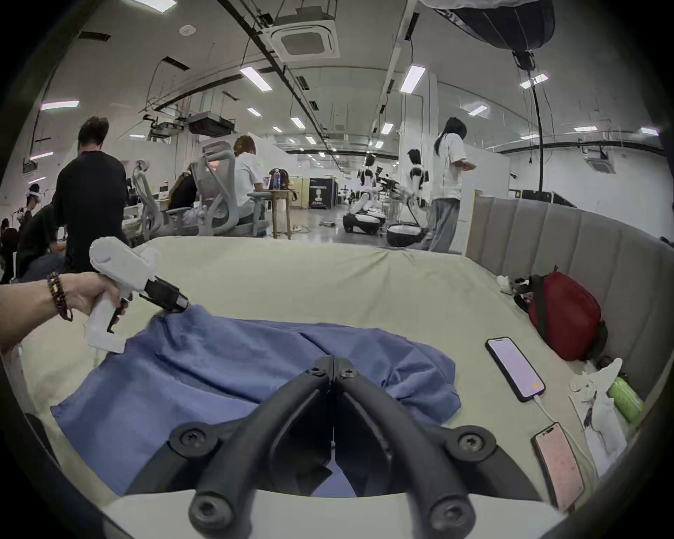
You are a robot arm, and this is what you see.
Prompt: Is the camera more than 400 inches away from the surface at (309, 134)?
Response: No

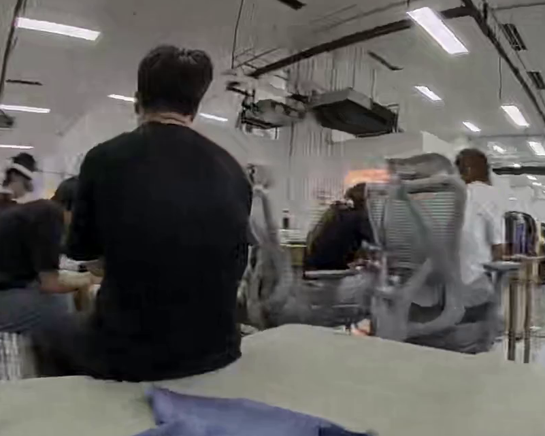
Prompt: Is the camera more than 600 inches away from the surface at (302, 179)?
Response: No

